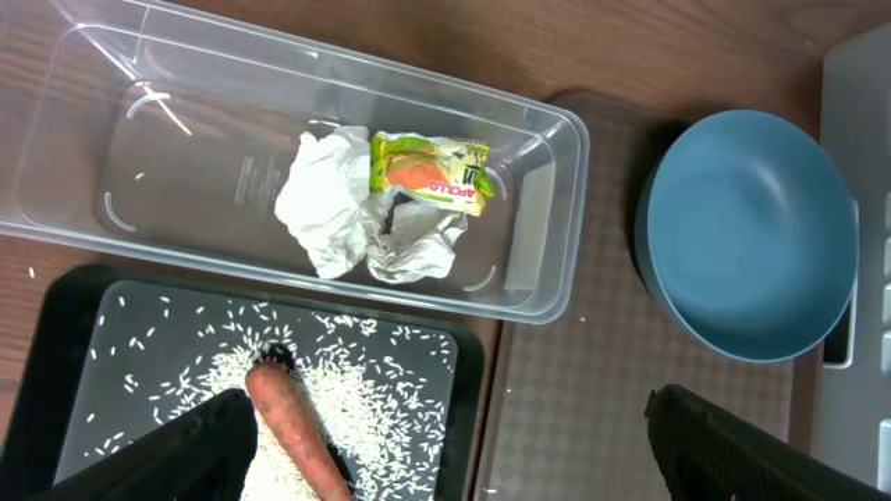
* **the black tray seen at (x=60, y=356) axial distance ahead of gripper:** 15.4 cm
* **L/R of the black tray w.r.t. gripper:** left
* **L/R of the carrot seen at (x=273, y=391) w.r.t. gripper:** left
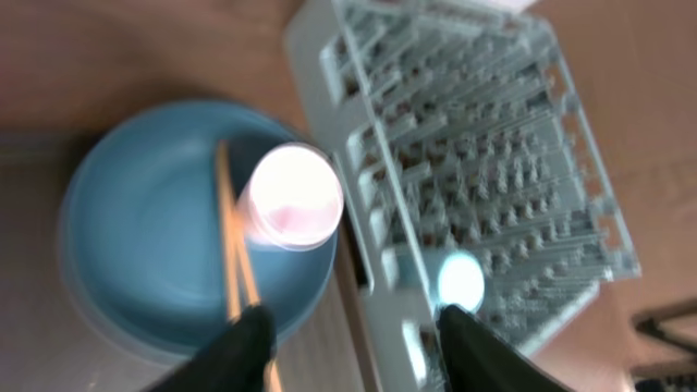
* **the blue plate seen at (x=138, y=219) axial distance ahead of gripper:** 17.4 cm
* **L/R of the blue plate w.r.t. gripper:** left
